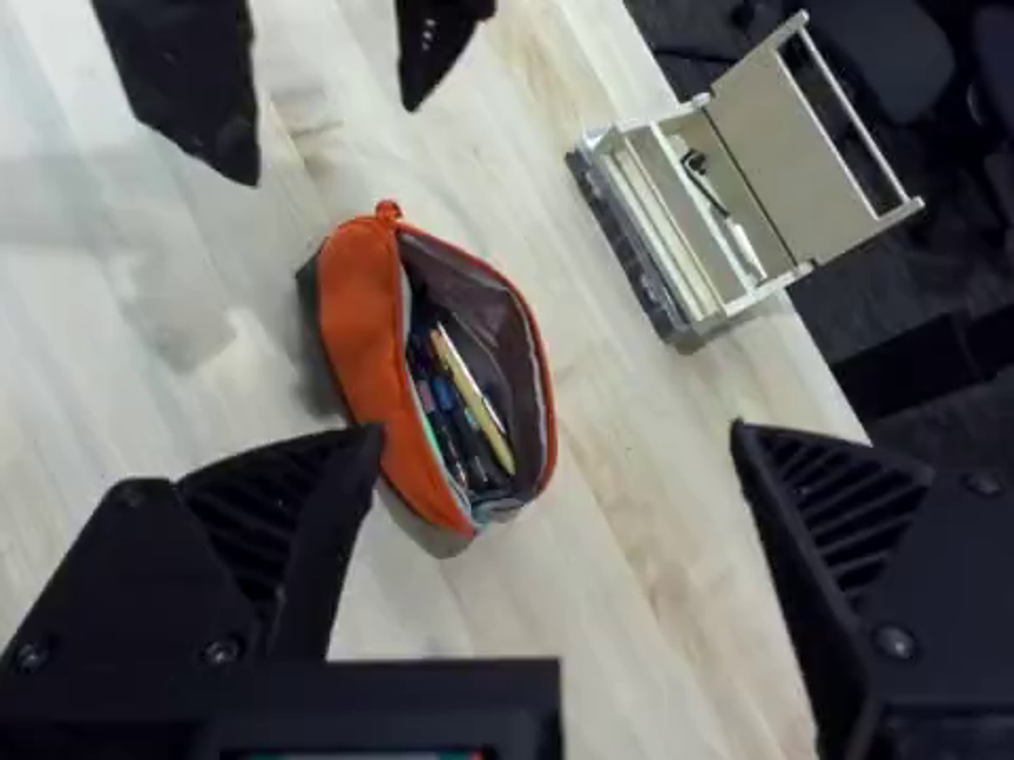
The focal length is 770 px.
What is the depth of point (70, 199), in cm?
49.0
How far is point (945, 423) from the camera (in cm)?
222.8
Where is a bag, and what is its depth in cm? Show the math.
Location: (425, 326)
Opposite edges: (360, 219), (521, 508)
Size in the image = sqrt((521 - 360)**2 + (508 - 219)**2) = 331 px
Actual size ~ 21.7 cm
Distance = focal length * actual size / size in the image = 770 * 21.7 / 331 = 50.5 cm
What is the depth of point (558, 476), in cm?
58.5
